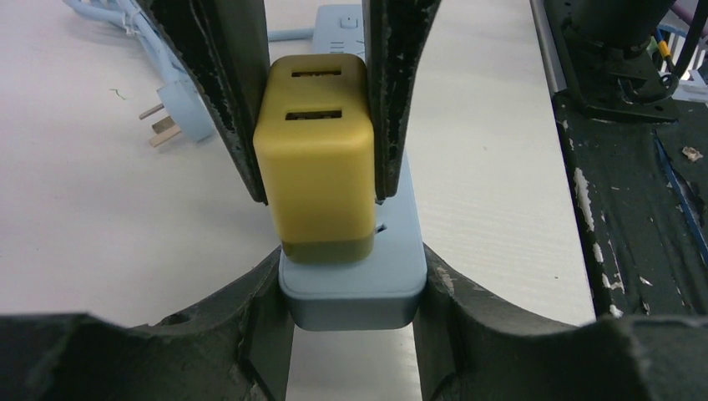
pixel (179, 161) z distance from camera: 22.1 centimetres
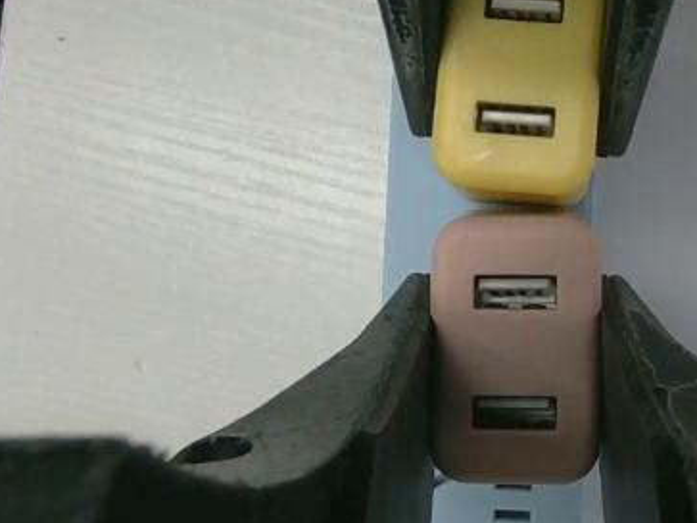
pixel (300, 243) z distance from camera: 23.5 centimetres
